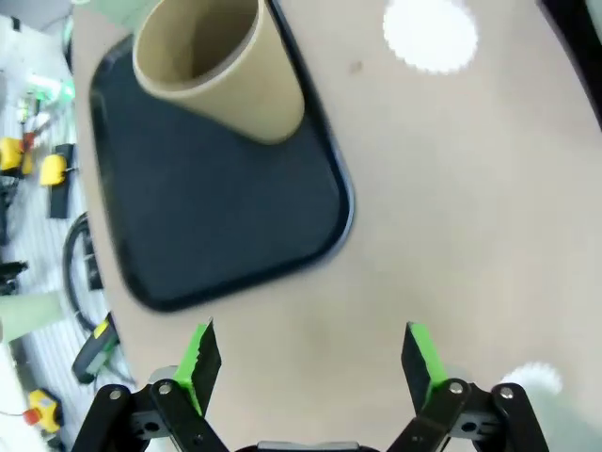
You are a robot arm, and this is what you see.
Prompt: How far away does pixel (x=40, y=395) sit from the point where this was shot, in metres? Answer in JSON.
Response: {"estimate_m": 0.559}

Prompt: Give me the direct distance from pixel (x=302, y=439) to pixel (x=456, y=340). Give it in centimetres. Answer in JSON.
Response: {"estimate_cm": 18.9}

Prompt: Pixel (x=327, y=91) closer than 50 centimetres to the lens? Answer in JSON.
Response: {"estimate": true}

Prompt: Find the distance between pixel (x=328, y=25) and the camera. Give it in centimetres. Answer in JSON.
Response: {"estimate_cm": 30.0}

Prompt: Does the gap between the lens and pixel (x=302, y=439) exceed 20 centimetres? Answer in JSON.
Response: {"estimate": true}

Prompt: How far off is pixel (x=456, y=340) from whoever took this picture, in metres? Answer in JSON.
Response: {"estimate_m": 0.288}

